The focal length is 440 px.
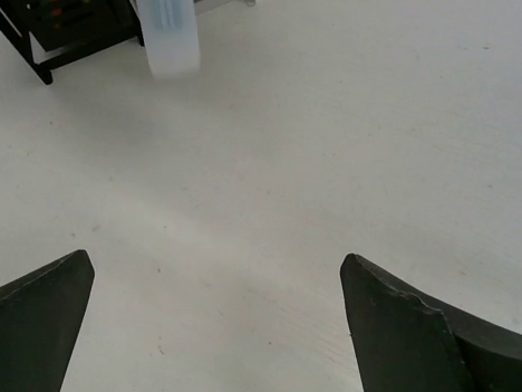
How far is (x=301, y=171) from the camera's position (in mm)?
337

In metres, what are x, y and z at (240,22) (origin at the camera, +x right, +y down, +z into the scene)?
(-0.020, -0.163, 0.418)

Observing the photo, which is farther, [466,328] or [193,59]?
[193,59]

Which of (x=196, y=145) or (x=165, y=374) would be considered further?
(x=196, y=145)

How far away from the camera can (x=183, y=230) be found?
1.075ft

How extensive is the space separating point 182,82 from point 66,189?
139mm

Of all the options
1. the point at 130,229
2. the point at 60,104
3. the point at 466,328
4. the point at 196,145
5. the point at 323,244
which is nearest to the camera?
the point at 466,328

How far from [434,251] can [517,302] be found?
56mm

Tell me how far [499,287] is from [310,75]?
0.708 feet

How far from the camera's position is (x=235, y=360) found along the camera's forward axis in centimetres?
28.0

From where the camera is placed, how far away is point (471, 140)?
0.330 metres

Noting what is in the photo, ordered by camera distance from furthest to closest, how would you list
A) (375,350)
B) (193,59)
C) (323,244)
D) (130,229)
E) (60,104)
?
1. (60,104)
2. (130,229)
3. (323,244)
4. (193,59)
5. (375,350)

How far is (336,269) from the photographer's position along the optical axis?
299 millimetres

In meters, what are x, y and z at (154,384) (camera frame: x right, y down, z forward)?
(-0.071, 0.125, 0.279)

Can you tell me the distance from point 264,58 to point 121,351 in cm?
26.9

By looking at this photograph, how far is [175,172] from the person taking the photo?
1.156 ft

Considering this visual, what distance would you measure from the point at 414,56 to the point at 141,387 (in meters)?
0.330

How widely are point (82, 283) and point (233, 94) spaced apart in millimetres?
270

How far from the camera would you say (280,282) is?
300mm

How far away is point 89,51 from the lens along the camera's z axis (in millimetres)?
425

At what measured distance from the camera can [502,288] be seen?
0.280 m

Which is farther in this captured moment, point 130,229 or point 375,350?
point 130,229

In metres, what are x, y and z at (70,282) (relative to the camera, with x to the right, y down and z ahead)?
(-0.057, 0.026, 0.126)
